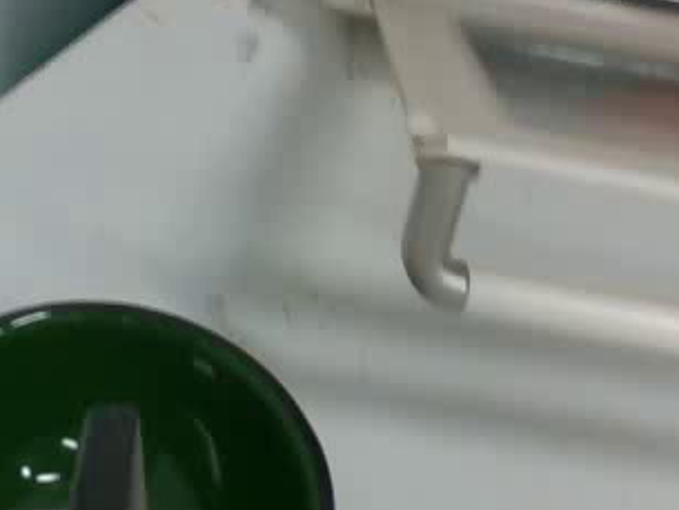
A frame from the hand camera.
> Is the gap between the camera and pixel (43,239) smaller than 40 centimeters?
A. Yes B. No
B
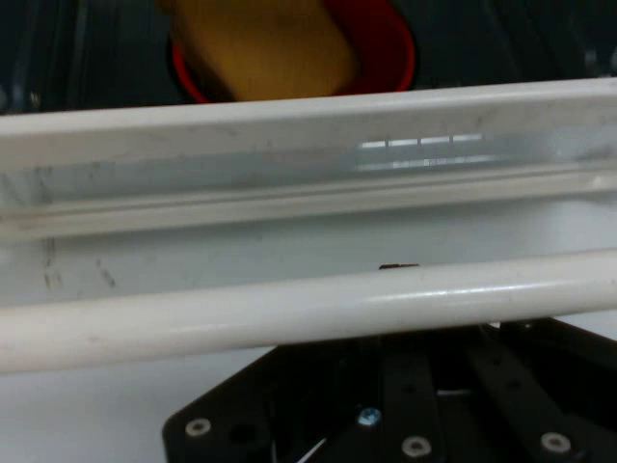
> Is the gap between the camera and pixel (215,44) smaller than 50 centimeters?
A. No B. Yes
B
